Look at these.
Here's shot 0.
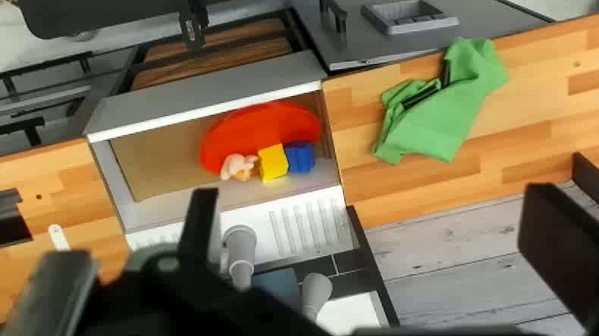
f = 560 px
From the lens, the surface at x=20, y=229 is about 0.815 metres away.
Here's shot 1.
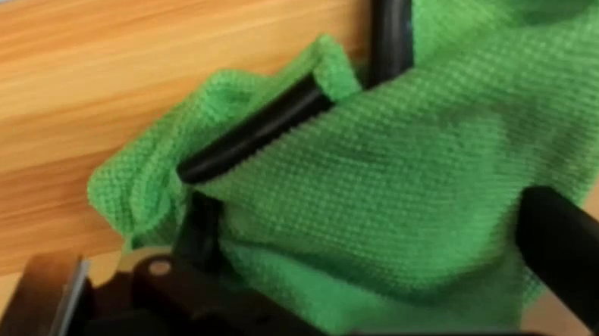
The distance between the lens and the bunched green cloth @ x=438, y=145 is 0.144 metres.
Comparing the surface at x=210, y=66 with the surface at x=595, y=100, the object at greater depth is the surface at x=210, y=66.
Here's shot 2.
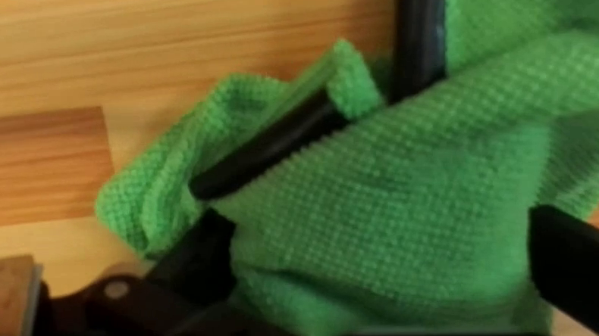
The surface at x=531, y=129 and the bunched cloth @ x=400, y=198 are 0.035 metres apart.
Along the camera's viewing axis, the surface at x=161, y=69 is 0.154 metres out.
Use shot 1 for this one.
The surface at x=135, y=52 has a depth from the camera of 0.161 metres.
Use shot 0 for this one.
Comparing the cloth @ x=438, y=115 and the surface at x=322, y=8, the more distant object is the surface at x=322, y=8.
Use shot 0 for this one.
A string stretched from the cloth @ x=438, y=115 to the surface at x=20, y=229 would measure 0.621 metres.
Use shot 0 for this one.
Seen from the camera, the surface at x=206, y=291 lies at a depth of 0.103 metres.
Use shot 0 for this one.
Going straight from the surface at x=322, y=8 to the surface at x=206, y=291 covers 1.015 metres.
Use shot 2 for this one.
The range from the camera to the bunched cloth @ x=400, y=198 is 0.136 metres.
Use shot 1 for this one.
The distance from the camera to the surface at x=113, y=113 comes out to 0.166 metres.
